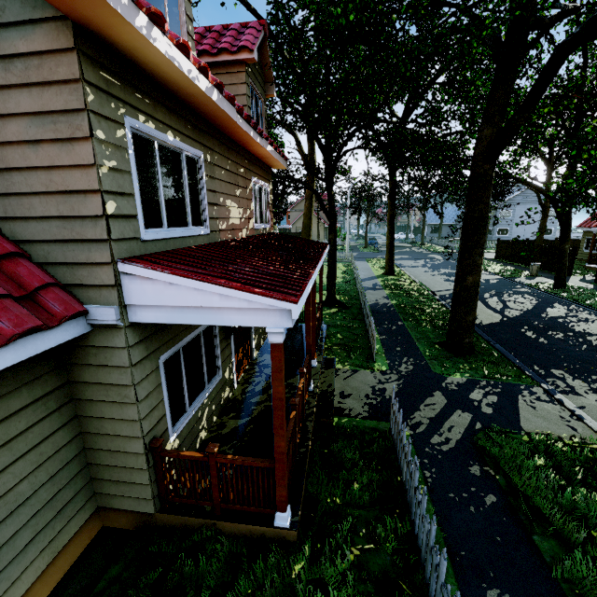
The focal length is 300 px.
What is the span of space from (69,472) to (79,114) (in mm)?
4200

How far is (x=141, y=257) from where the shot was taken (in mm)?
3559

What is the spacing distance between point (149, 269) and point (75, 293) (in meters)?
1.00

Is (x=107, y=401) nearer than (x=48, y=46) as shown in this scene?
No

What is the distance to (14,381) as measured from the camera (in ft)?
10.3

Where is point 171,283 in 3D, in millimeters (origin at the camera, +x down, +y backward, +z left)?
(-170, -3299, 1407)

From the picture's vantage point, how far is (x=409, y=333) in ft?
39.0

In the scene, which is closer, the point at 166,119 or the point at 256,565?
the point at 256,565

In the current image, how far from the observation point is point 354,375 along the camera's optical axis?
28.3ft

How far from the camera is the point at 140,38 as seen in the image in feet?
9.84

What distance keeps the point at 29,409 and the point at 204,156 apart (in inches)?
177

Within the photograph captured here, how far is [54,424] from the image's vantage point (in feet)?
11.8

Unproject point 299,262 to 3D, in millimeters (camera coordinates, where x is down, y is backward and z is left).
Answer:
(-669, -5559, -26)

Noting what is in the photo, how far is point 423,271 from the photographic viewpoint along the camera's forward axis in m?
26.3

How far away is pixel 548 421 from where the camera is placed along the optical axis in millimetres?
6793

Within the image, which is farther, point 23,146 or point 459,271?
point 459,271

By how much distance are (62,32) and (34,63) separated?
42 centimetres

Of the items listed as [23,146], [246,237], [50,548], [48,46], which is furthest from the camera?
[246,237]

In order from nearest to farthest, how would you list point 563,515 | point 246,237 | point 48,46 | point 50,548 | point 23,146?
point 48,46
point 23,146
point 50,548
point 563,515
point 246,237

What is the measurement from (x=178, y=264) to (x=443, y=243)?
176 feet

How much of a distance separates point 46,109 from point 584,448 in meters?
9.90

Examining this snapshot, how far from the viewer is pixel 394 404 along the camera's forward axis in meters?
5.94

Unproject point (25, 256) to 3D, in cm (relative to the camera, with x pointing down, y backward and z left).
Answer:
(-46, -334, 305)
